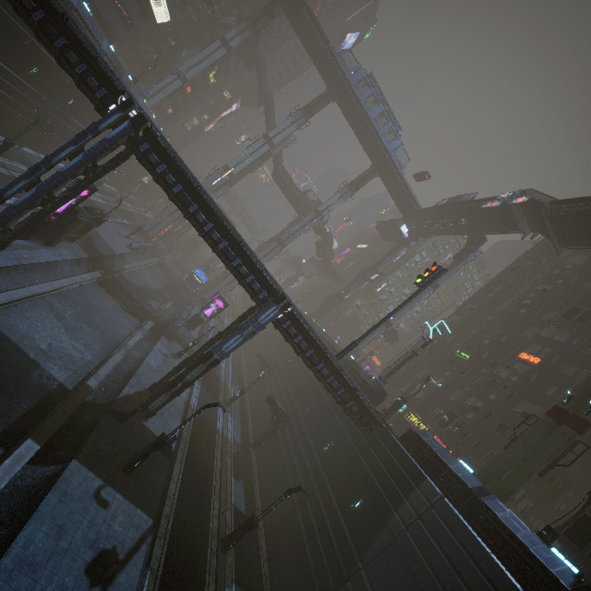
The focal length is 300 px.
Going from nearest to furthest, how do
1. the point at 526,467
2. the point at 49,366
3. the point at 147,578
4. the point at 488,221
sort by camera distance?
the point at 147,578
the point at 49,366
the point at 526,467
the point at 488,221

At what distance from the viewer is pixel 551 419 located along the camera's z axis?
66.4ft

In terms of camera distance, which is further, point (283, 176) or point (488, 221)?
point (283, 176)

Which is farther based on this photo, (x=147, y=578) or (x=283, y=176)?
(x=283, y=176)

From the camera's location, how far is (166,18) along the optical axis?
150 ft

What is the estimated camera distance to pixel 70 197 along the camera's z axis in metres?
18.4

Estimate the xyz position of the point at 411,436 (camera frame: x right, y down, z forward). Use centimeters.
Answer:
(838, 1018, 2136)

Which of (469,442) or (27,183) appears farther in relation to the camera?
(469,442)

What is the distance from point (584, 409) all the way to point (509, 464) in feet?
19.9

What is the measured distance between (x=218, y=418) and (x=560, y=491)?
32.3 metres

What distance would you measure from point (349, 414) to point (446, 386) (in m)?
18.9

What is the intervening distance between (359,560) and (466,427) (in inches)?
723

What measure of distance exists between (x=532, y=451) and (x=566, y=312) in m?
21.4

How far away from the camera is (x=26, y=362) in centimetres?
1574

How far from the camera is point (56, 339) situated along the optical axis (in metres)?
18.8

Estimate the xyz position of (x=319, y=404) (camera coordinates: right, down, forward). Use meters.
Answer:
(2.49, 11.16, 30.12)

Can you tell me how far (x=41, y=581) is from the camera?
30.9 ft

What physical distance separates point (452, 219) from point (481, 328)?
18.3 meters

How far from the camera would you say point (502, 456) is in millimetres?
20312

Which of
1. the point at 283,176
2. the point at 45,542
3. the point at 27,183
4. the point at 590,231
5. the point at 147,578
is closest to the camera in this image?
the point at 45,542

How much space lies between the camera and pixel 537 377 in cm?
3000

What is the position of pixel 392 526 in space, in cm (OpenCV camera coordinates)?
(556, 1320, 1686)

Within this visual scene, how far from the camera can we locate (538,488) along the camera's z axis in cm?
2630
